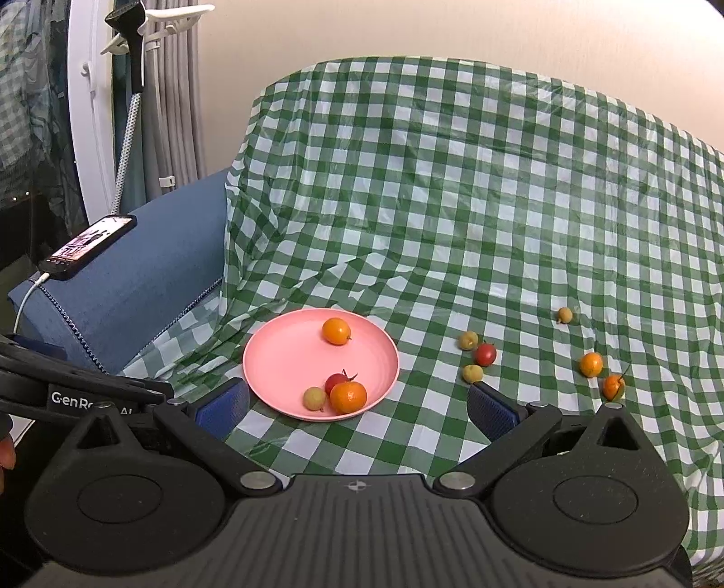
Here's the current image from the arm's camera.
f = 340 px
What distance is the orange fruit at (348, 396) from the camera at?

Approx. 0.351 meters.

In terms of distance to the camera, which is greater: the wrinkled green-and-white checked cloth or the small yellow fruit at (469, 339)?

The wrinkled green-and-white checked cloth.

Hey, how wide's the orange fruit at (348, 396)?

Approx. 0.042 meters.

How far does the camera sit from the pink plate?

Approx. 0.441 meters.

